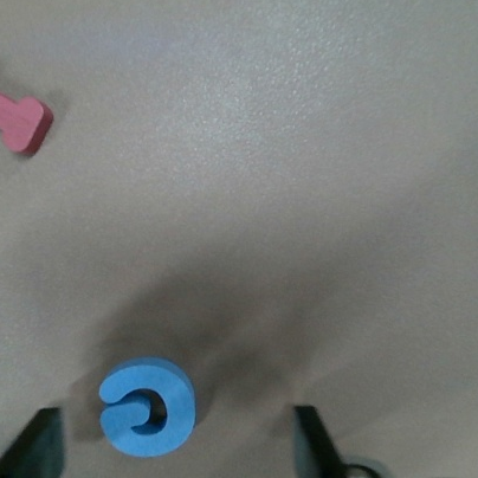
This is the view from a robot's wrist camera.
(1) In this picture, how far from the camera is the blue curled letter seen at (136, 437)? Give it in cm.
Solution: Approx. 14.6cm.
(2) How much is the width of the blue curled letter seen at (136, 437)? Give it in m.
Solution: Approx. 0.028m.
